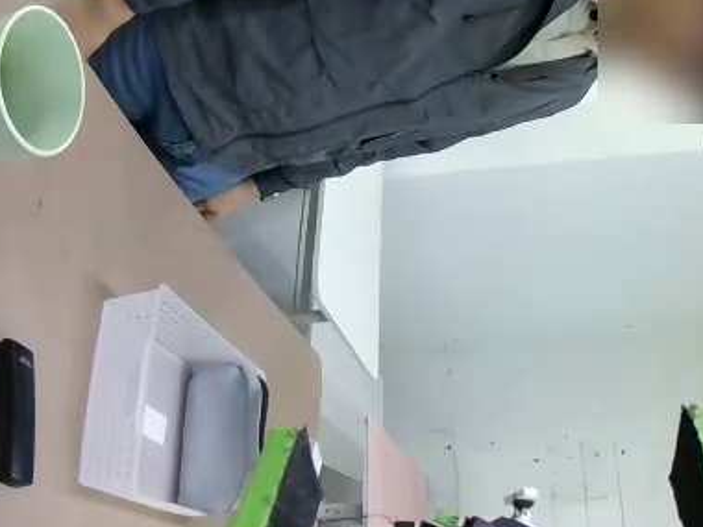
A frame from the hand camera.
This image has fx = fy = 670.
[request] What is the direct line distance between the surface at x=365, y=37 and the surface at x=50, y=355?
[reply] 1.7 feet
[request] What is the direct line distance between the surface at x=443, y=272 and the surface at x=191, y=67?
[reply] 7.8 feet
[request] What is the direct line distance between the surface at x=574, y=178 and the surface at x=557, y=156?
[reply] 0.4 feet
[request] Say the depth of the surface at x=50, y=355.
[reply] 1.9 feet
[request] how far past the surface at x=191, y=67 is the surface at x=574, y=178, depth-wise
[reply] 5.4 feet
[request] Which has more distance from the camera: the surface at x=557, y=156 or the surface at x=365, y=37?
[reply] the surface at x=557, y=156
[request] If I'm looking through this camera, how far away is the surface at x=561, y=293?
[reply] 10.3 feet
